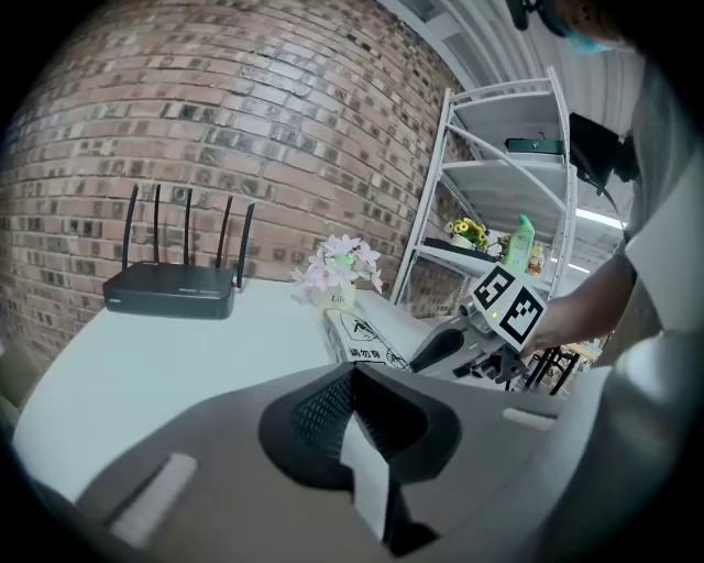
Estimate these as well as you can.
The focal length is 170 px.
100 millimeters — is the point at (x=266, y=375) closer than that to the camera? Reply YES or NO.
NO
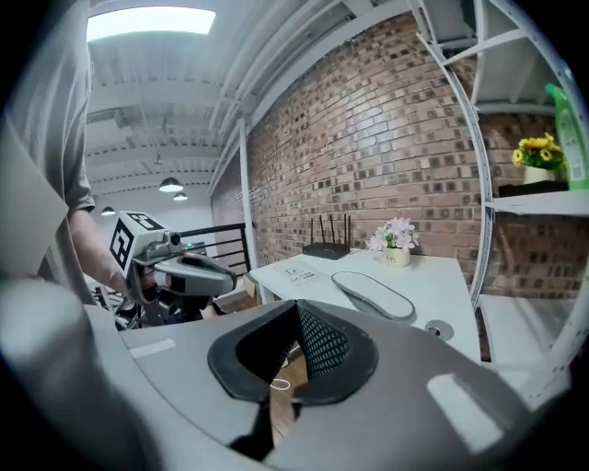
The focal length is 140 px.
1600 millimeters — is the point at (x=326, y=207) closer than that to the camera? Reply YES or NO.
YES
